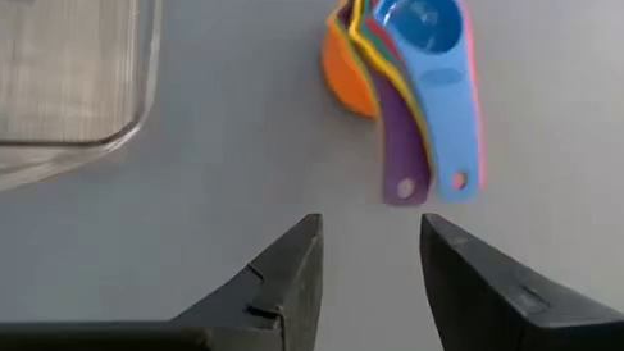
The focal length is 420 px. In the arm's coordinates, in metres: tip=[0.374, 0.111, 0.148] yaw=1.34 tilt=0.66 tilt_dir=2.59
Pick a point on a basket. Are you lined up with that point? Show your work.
Basket: pixel (39, 41)
Spot straight below the gripper: (305, 262)
Error right in the picture ≈ -0.146 m
Error up in the picture ≈ 0.109 m
Picture right, in the arm's axes = (cos(yaw), sin(yaw)) = (cos(1.34), sin(1.34)) = (0.229, 0.973)
Picture up, in the arm's axes = (-sin(yaw), cos(yaw)) = (-0.973, 0.229)
Move = error right * picture right + error up * picture up = -0.146 * (0.229, 0.973) + 0.109 * (-0.973, 0.229) = (-0.139, -0.117) m
New position = tip + move = (0.374, 0.111) + (-0.139, -0.117) = (0.235, -0.006) m
Length of the move = sqrt((-0.139)^2 + (-0.117)^2) = 0.182 m
Lined up (within 0.02 m)? 0.182 >= 0.02, so no
